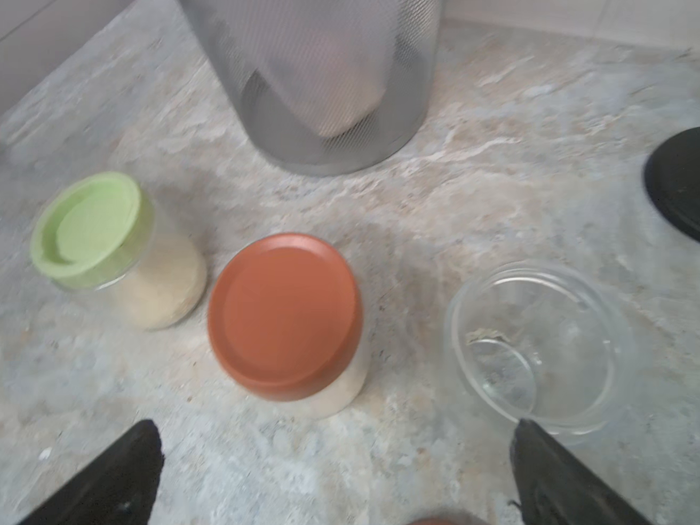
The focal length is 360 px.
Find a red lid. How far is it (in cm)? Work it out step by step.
Location: (286, 306)
Edge pixels: (252, 243), (318, 391)
Apparent size = sqrt((318 - 252)^2 + (391 - 243)^2) = 162 px
Physical size: about 8.4 cm
Depth = focal length * physical size / apparent size = 360 * 8.4 / 162 = 18.7 cm
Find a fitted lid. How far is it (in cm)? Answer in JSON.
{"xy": [94, 226], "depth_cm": 24.8}
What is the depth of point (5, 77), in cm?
56.8
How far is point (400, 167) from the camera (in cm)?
36.3
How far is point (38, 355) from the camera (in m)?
0.325
